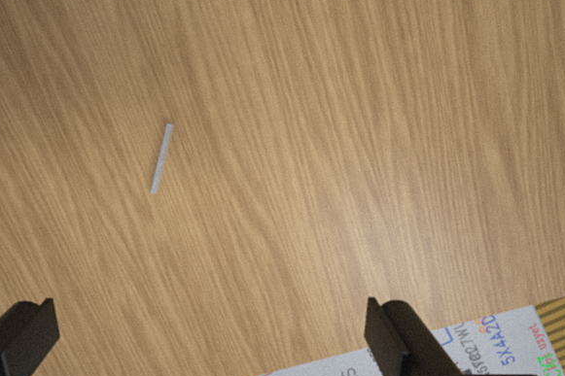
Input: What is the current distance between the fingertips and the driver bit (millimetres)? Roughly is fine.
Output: approx. 101 millimetres
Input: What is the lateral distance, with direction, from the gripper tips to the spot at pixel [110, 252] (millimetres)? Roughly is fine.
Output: left 75 millimetres
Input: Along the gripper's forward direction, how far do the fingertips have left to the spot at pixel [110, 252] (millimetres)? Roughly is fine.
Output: approx. 90 millimetres
